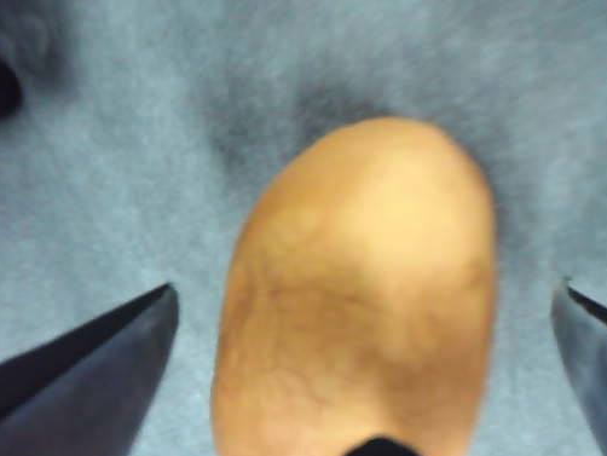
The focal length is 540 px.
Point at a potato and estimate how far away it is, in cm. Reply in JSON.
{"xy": [358, 292], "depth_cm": 9.5}
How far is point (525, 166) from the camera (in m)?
0.142
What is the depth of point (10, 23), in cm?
16.7
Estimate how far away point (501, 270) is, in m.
0.147
